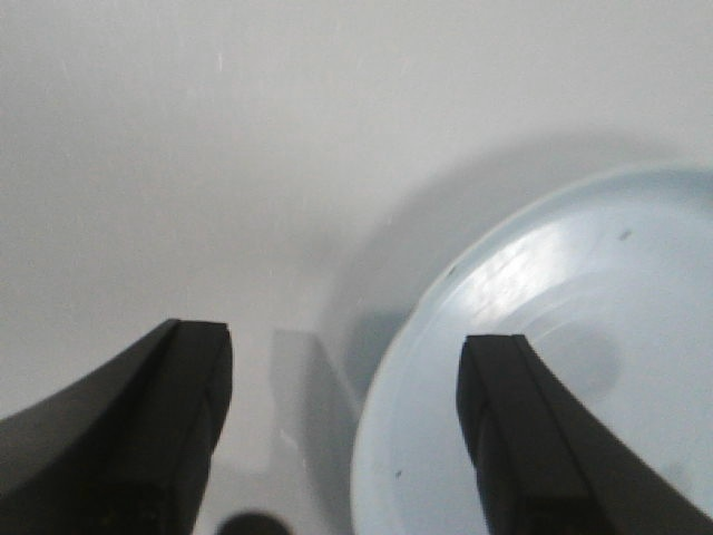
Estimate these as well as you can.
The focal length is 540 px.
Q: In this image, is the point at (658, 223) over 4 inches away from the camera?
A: Yes
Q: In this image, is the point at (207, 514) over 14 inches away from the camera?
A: No
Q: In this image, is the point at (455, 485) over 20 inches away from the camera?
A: No
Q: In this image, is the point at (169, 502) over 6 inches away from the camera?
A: No
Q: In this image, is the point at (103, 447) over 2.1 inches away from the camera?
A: Yes
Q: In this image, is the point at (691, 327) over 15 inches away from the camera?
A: No
